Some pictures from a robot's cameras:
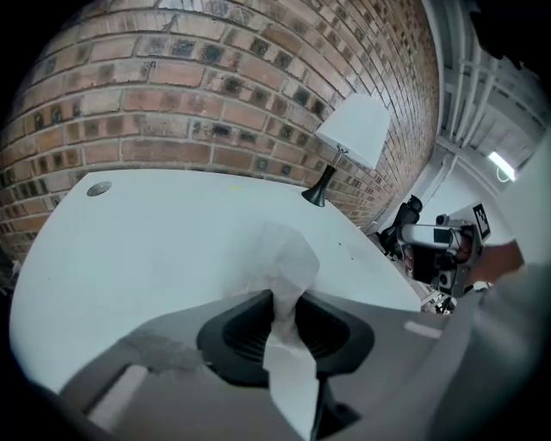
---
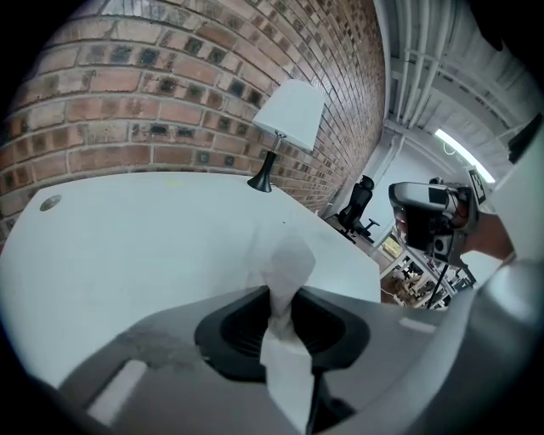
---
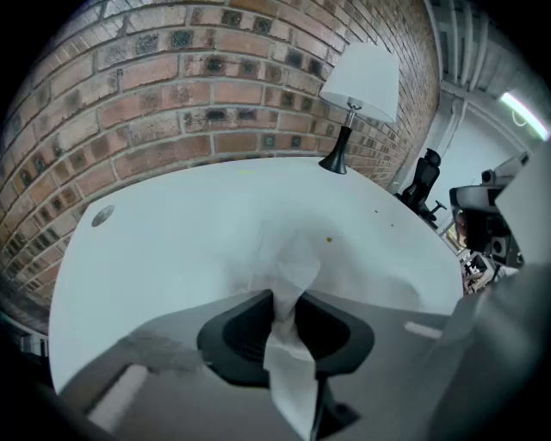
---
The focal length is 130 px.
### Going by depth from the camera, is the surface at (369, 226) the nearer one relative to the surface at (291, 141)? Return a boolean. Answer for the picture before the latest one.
False

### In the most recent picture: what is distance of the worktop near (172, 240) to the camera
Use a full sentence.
The worktop near (172, 240) appears at a camera distance of 0.131m.

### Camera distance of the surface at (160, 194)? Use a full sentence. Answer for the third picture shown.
The surface at (160, 194) has a depth from the camera of 0.186m.

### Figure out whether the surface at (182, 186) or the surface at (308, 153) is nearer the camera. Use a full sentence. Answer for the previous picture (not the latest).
Comparing the surface at (308, 153) and the surface at (182, 186), the smaller distance from the camera belongs to the surface at (182, 186).

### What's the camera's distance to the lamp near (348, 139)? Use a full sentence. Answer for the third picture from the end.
The camera is separated from the lamp near (348, 139) by 0.263m.

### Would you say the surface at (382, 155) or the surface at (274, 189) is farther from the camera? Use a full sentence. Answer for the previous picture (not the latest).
Measured from the camera, the farther of the surface at (382, 155) and the surface at (274, 189) is the surface at (382, 155).

